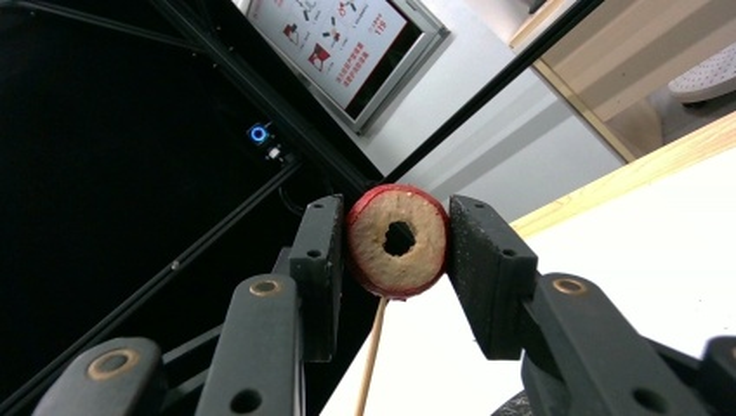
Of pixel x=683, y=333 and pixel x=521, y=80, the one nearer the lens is pixel x=683, y=333.
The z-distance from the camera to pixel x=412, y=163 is 1.4 m.
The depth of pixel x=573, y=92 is 1.4 m.
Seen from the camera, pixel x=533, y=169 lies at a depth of 1.6 m.
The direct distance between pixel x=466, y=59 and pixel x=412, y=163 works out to 0.5 m.
